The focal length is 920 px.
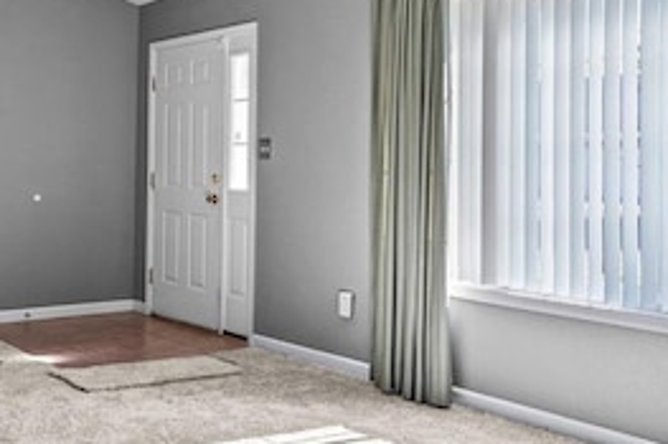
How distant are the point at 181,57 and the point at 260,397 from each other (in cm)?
319

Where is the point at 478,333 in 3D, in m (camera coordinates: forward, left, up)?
(4.86, -0.72, -0.56)

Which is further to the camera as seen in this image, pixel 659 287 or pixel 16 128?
pixel 16 128

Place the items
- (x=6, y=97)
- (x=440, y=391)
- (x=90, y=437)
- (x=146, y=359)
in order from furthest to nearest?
(x=6, y=97) → (x=146, y=359) → (x=440, y=391) → (x=90, y=437)

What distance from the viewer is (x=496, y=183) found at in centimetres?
477

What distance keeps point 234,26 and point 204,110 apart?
2.37 feet

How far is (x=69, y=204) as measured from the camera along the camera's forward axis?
23.9ft

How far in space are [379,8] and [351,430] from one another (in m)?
2.36

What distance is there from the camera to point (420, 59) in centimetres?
496

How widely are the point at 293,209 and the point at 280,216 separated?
15 centimetres

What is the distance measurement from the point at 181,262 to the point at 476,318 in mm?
3003

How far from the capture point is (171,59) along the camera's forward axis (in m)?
7.21

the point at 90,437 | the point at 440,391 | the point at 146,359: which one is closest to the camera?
the point at 90,437

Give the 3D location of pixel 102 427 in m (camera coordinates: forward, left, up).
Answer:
(4.24, 1.08, -0.96)

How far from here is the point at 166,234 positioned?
24.1 ft

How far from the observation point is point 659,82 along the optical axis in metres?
4.04

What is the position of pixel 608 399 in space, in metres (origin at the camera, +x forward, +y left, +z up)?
(4.32, -1.20, -0.78)

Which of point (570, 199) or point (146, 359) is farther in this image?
point (146, 359)

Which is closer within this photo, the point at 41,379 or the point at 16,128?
the point at 41,379

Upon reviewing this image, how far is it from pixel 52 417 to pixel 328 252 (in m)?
2.08

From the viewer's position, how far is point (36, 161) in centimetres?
706

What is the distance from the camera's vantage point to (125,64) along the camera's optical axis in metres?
7.52

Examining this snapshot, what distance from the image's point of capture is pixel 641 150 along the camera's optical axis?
412cm
